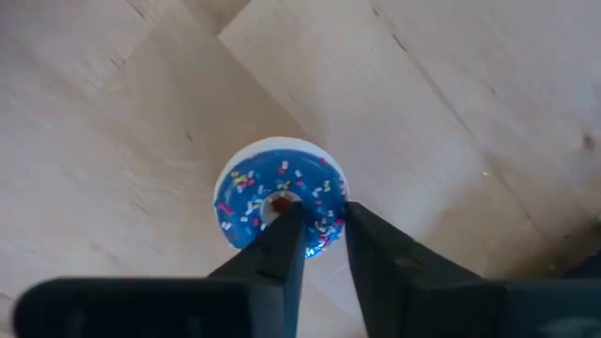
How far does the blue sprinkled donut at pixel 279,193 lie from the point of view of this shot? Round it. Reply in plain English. Relative to the camera, the blue sprinkled donut at pixel 279,193 sits at a depth of 0.10 metres.
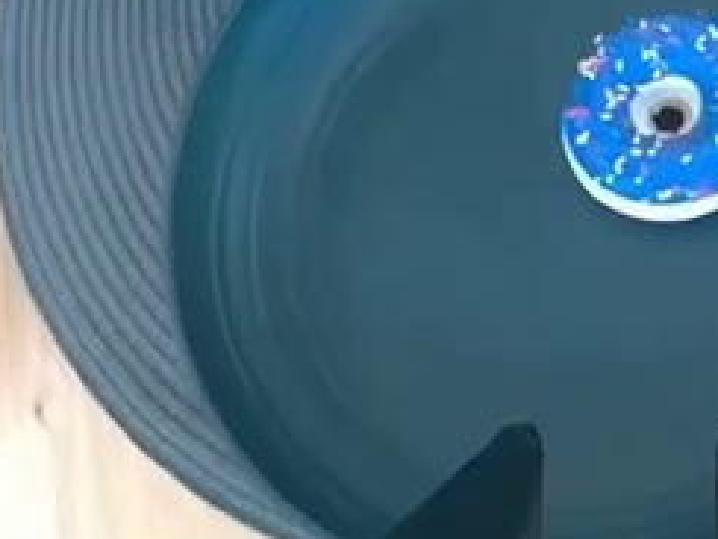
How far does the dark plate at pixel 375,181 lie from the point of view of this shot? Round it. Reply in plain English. Relative to the camera, the dark plate at pixel 375,181 sits at a depth of 0.26 metres.
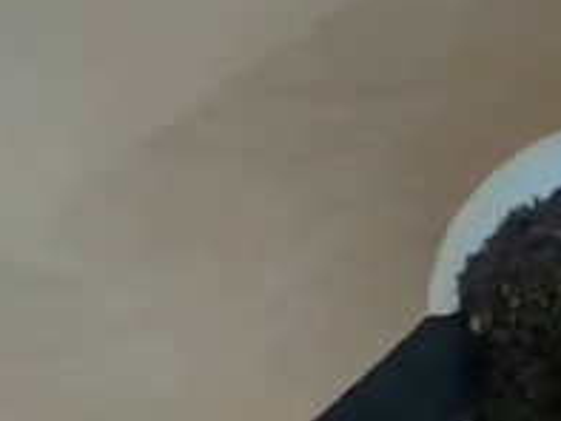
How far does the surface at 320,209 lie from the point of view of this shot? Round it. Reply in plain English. Relative to the camera, the surface at 320,209 sits at a depth of 0.12 metres.
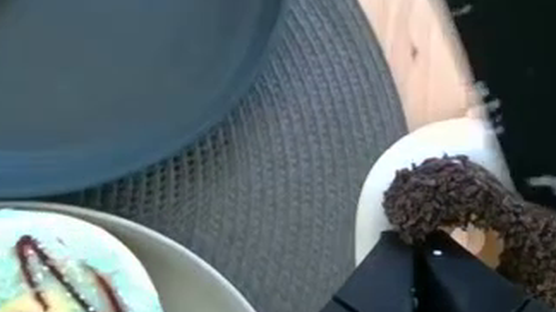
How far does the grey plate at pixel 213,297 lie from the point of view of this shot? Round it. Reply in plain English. Relative to the camera, the grey plate at pixel 213,297 sits at a depth of 0.20 metres.
